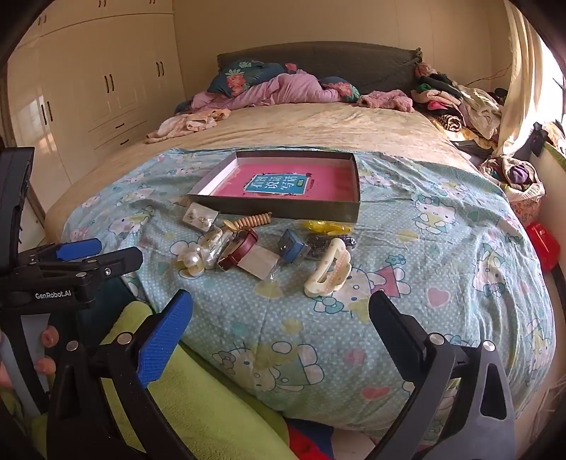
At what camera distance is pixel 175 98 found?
232.0 cm

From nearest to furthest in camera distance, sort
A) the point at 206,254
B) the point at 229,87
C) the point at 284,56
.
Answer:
the point at 206,254
the point at 229,87
the point at 284,56

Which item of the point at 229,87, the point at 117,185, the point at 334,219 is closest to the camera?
the point at 334,219

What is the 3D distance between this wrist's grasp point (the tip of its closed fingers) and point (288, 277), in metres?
0.15

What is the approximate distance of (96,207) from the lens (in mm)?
473

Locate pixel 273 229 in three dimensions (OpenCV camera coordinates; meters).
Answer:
(-0.012, -0.004, 0.338)

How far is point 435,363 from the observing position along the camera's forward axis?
0.05 metres

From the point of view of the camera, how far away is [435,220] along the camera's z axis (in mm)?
314

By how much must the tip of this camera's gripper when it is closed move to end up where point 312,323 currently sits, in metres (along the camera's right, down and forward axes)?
(0.034, 0.065, 0.096)

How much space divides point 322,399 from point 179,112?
5.906 ft

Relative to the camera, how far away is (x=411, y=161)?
51.1cm

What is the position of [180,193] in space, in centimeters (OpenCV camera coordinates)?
(-23.8, -9.3, 47.2)

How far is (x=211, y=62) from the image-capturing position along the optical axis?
201.4 centimetres

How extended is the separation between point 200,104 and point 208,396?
1689mm

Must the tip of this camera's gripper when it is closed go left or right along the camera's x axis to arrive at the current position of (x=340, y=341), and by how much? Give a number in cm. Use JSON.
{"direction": "right", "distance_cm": 6.2}

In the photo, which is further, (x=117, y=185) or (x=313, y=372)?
(x=117, y=185)

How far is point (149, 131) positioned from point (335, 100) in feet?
7.09

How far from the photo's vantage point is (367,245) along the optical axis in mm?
298

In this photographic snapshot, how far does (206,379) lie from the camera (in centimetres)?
20.4

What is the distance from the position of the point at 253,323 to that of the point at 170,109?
10.084 ft

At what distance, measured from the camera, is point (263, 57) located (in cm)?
172.3

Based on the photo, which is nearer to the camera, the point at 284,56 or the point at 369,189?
the point at 369,189

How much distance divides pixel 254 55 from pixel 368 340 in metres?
2.56

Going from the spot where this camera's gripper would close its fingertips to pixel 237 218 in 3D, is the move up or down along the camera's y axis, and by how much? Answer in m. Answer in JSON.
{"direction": "up", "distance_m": 0.061}

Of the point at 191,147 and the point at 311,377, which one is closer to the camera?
the point at 311,377

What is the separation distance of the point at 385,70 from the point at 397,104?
2.186 ft

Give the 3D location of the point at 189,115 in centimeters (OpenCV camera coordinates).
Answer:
(-56.5, -71.9, 111.3)
